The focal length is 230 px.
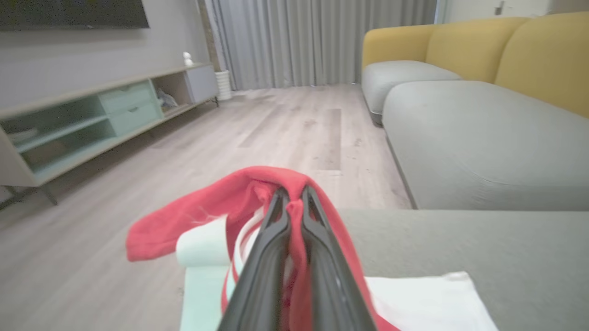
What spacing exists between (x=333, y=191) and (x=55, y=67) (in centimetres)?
198.7

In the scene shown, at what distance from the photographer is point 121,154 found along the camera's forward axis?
5.695 feet

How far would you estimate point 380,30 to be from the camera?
2.361 m

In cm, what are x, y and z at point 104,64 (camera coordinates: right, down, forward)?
(-152.3, -89.8, 173.2)

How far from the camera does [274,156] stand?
144.5 cm

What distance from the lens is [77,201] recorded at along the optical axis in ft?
3.941

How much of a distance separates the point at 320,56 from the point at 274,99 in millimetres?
1049

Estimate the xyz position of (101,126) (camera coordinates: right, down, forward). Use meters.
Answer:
(-1.319, -0.337, 1.494)

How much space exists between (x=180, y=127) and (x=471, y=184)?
7.520 ft

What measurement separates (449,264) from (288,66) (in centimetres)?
355.7

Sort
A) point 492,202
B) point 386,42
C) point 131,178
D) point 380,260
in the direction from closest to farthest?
point 380,260 → point 492,202 → point 131,178 → point 386,42

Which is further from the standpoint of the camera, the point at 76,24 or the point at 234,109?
the point at 234,109

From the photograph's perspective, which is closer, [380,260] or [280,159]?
[380,260]

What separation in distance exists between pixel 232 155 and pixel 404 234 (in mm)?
1342

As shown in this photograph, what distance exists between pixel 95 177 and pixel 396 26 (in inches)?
141.85

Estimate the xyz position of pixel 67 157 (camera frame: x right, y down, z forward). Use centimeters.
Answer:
(-138.4, -11.2, 131.0)

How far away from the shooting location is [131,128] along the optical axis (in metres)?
1.614

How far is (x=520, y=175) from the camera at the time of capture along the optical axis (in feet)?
1.563

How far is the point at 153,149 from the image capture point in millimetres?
1757

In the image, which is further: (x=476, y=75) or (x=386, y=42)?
(x=386, y=42)

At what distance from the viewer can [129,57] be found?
1.932 meters

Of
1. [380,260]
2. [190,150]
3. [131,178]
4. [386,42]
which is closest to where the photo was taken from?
[380,260]

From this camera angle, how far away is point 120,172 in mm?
1455
